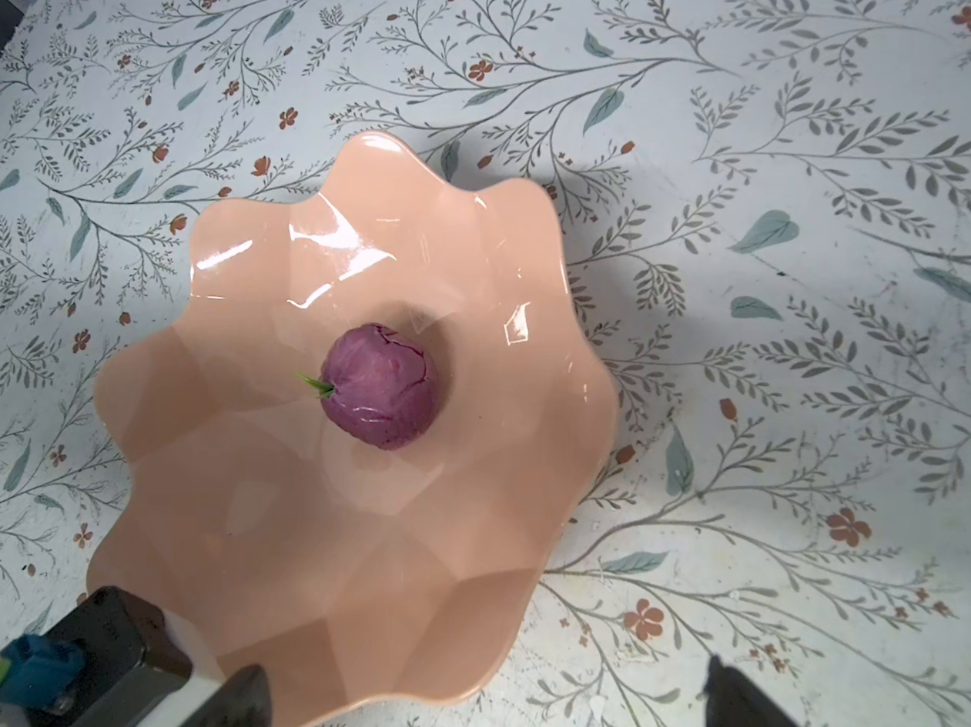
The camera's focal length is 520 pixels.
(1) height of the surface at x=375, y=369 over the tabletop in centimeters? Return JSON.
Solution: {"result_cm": 5.6}
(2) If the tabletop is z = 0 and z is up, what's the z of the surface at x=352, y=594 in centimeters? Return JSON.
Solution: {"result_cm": 2.2}
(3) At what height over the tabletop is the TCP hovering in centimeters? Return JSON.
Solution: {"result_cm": 14.9}
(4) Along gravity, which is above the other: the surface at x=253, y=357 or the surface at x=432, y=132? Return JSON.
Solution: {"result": "surface at x=253, y=357"}
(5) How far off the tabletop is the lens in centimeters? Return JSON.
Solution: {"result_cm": 25.0}
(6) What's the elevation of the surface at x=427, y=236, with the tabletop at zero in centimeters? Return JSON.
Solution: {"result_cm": 3.7}
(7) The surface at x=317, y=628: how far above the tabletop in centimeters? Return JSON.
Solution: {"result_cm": 2.9}
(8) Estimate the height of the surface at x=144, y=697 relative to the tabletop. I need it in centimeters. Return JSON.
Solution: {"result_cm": 11.7}
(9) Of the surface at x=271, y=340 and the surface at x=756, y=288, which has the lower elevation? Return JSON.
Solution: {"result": "surface at x=756, y=288"}
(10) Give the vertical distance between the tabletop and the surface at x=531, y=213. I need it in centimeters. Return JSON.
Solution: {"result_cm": 6.4}
